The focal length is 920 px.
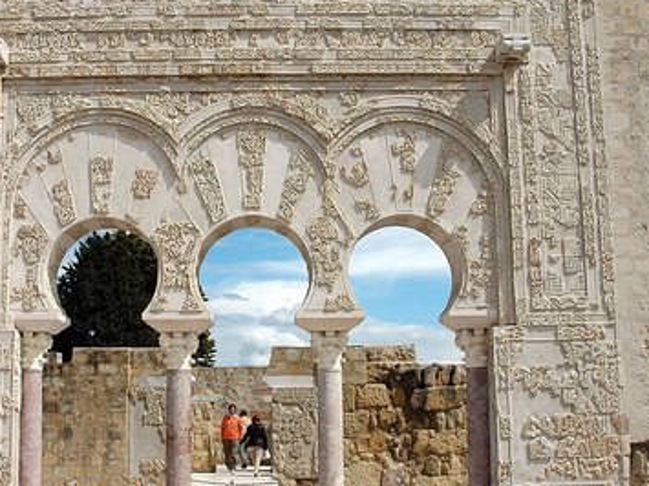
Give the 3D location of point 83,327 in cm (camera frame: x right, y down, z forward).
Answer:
(-758, 267, 2840)

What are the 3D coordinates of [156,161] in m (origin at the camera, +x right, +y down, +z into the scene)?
(-1.62, -0.78, 8.77)

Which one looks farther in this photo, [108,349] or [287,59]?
[108,349]

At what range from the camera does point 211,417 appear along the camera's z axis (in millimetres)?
16719

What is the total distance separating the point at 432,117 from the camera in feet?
29.6

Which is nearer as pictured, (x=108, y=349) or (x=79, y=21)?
(x=79, y=21)

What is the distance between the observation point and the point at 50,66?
8859mm

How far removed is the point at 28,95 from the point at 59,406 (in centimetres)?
496

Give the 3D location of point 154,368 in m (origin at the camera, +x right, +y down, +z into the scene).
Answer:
(-2.32, 1.71, 12.37)

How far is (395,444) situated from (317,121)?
4.58 metres

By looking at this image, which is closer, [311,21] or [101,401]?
[311,21]

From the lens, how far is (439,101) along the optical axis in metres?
9.02

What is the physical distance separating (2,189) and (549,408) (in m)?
5.53

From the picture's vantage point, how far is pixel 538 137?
9.04 m

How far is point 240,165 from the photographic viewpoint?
28.9 ft

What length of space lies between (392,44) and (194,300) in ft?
10.4

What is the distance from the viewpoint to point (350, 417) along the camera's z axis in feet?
37.5

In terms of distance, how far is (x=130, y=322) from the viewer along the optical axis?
28.8m

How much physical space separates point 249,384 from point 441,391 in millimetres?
6971

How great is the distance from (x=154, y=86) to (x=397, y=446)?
17.8 ft

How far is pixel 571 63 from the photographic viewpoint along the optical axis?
363 inches
